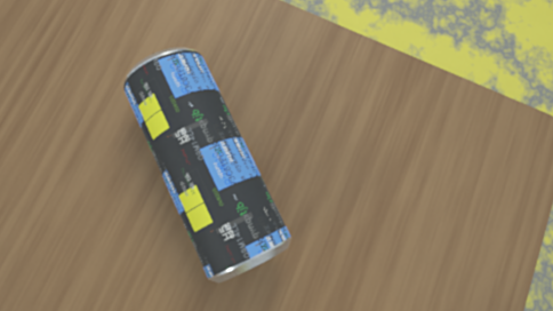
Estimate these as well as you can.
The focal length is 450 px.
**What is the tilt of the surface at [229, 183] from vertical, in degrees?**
77°

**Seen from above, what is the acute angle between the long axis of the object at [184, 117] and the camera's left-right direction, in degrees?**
63°

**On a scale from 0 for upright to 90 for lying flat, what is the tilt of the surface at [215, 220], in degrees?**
70°

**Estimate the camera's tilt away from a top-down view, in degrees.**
13°

